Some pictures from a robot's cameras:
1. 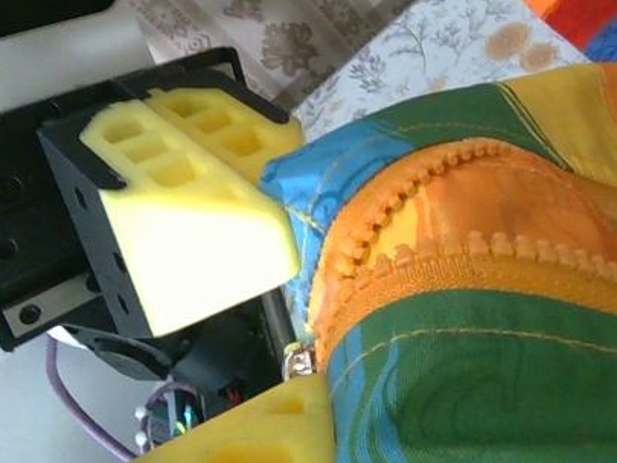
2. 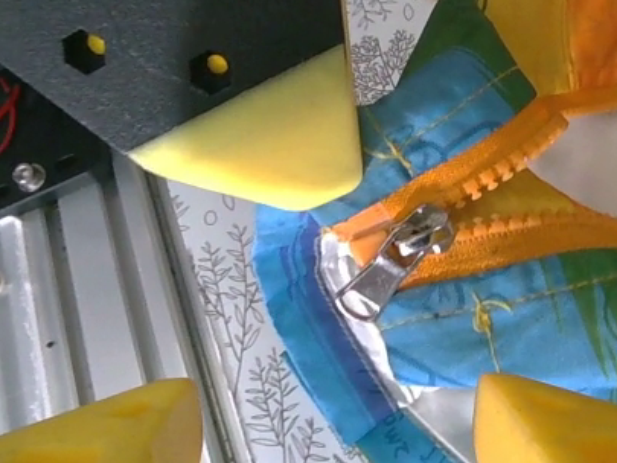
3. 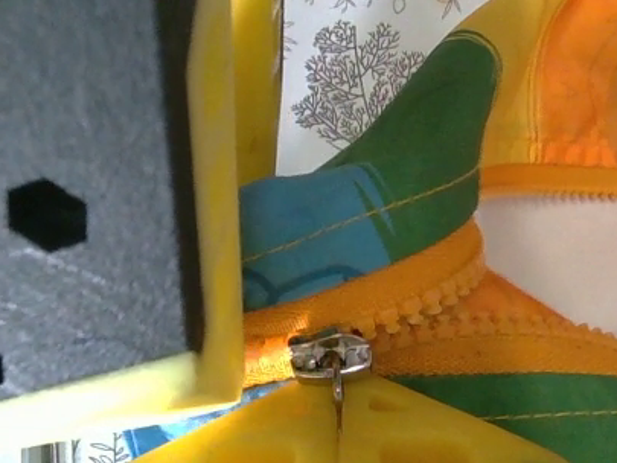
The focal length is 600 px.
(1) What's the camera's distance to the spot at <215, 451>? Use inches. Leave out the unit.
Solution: 2.8
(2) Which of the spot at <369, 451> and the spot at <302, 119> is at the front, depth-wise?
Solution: spot at <369, 451>
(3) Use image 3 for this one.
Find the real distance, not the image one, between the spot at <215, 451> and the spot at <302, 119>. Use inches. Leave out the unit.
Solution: 5.8
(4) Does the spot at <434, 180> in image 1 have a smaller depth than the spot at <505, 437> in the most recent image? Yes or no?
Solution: No.
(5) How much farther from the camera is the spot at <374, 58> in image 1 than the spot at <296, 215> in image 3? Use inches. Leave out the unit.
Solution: 19.4
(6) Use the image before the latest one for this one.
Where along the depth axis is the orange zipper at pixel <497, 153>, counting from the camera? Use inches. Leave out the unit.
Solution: 4.3
